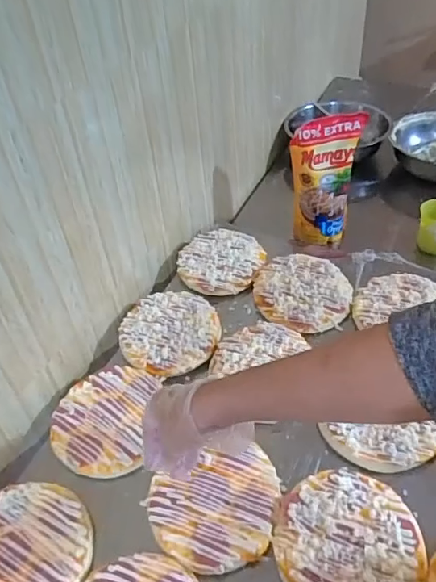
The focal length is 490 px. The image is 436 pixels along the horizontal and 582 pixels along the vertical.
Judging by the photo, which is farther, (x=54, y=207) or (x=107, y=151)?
(x=107, y=151)

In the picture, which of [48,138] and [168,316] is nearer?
[48,138]

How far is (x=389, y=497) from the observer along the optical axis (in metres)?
0.541

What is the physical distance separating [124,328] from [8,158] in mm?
314

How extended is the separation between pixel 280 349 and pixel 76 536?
1.099 ft

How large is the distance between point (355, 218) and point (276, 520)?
77.3 cm

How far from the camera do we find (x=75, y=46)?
534mm

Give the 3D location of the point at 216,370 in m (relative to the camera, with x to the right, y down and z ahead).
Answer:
(-0.002, 0.108, 0.676)

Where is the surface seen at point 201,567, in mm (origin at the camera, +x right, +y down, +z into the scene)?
(-17, 281, 516)

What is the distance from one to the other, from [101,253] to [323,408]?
16.00 inches

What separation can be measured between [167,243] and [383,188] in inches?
23.45

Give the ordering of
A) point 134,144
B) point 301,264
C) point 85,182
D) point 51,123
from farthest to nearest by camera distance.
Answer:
point 301,264 > point 134,144 > point 85,182 > point 51,123

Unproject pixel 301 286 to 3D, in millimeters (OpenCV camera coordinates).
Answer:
(130, -8, 768)

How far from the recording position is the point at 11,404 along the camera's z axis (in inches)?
24.28

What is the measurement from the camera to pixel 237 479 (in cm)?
57.2

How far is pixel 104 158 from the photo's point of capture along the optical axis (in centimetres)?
64.2

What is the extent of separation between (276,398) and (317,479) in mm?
183

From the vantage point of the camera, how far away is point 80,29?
1.750 ft

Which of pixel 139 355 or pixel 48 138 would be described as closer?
pixel 48 138

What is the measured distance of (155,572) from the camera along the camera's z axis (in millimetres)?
516

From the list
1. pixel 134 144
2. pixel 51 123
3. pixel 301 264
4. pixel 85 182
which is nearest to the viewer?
pixel 51 123

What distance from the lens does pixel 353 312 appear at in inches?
29.14

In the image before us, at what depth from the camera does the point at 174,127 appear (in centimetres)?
77.6
